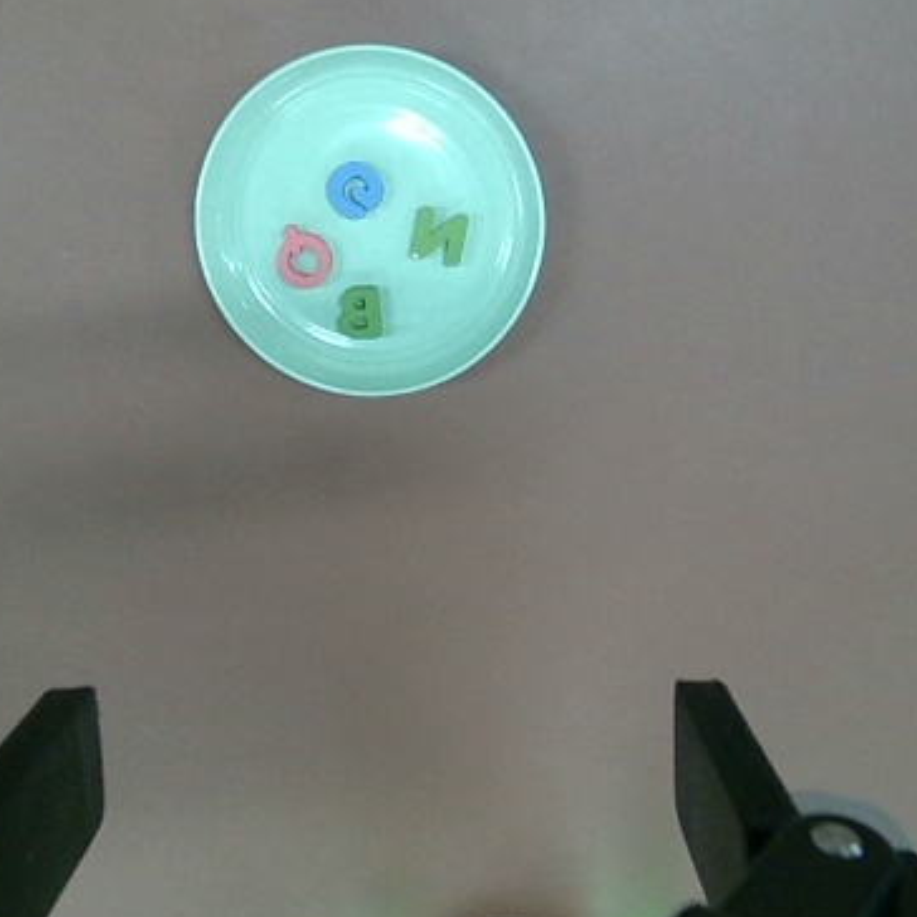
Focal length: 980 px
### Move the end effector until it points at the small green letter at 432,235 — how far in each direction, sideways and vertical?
right: 0.3 centimetres; up: 7.7 centimetres

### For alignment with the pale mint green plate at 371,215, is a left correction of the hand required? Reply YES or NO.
YES

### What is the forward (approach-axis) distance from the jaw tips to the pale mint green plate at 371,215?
42.1 centimetres

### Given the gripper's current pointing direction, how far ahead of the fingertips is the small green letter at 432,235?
41.9 centimetres

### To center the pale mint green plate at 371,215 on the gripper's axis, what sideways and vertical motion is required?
left: 3.2 centimetres; up: 8.8 centimetres

